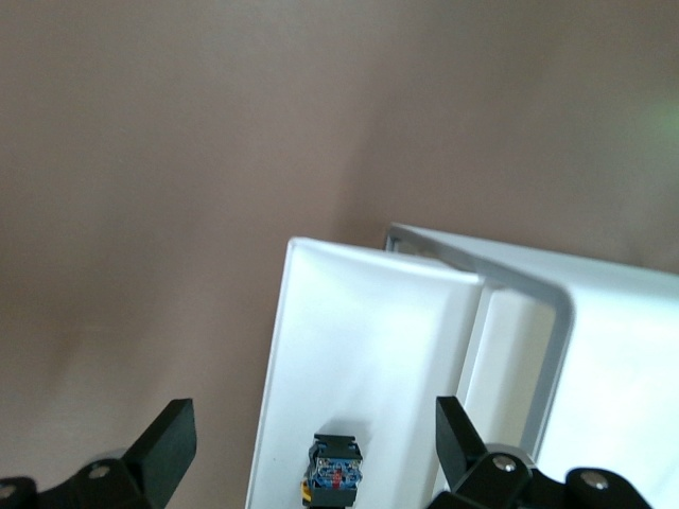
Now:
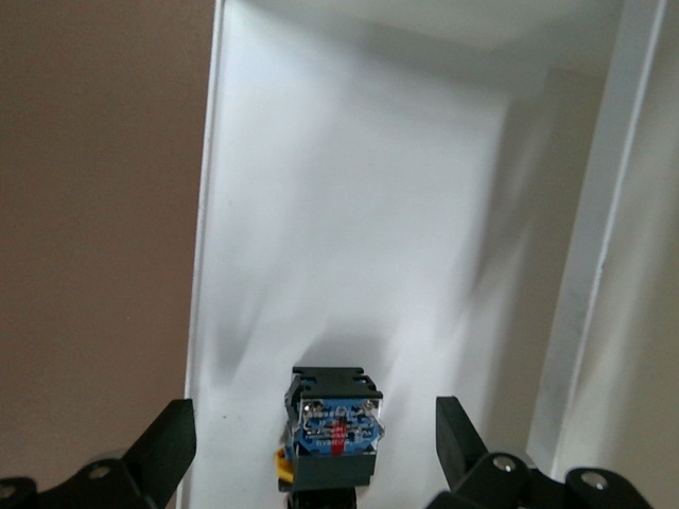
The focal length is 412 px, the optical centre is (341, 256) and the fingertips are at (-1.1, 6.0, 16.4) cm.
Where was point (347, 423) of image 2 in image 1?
[342, 472]
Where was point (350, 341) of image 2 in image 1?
[349, 422]
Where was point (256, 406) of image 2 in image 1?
[292, 454]
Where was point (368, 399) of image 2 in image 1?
[354, 459]
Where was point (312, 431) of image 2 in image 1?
[323, 475]
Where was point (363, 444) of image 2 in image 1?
[350, 484]
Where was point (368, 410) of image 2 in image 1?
[354, 466]
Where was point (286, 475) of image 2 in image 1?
[307, 497]
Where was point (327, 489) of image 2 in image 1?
[329, 506]
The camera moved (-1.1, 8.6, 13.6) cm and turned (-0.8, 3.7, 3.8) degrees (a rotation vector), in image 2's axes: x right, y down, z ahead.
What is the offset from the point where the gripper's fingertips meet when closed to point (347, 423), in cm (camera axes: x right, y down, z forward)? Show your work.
Same point in image 1: (342, 472)
Lens distortion: small
With the camera's turn undone = (342, 472) rotated by (0.8, -3.7, -3.8) degrees = (330, 465)
Parallax in y = 465 - 423 = 42 px
Pixels from centre = 465 - 256 = 209 px
Depth = (focal length × move down - pixels from centre × move ahead) / parallax = (412 × 8.6 - 209 × 13.6) / 42 = (3543.2 - 2842.4) / 42 = 700.8 / 42 = 16.7 cm
Right of the camera = (x - centre x) × depth / focal length = (347 - 341) × 16.7 / 412 = 0.2 cm
Down from the camera = (y - centre y) × depth / focal length = (423 - 256) × 16.7 / 412 = 6.8 cm
Offset = (right, down, depth) - fingertips = (0.2, 6.8, 16.7) - (-1.1, 6.0, 16.4) = (1.3, 0.8, 0.3) cm
Between the fingers? yes
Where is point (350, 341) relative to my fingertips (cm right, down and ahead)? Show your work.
Same point in image 1: (349, 422)
Lens distortion: small
With the camera's turn undone = (349, 422) rotated by (0.8, -3.7, -3.8) degrees = (333, 415)
Parallax in y = 415 - 341 = 74 px
Pixels from centre = 415 - 256 = 159 px
Depth = (focal length × move down - pixels from centre × move ahead) / parallax = (412 × 8.6 - 159 × 13.6) / 74 = (3543.2 - 2162.4) / 74 = 1380.8 / 74 = 18.7 cm
Right of the camera = (x - centre x) × depth / focal length = (350 - 341) × 18.7 / 412 = 0.4 cm
Down from the camera = (y - centre y) × depth / focal length = (341 - 256) × 18.7 / 412 = 3.9 cm
Offset = (right, down, depth) - fingertips = (0.4, 3.9, 18.7) - (-1.1, 6.0, 16.4) = (1.5, -2.1, 2.3) cm
Between the fingers? no
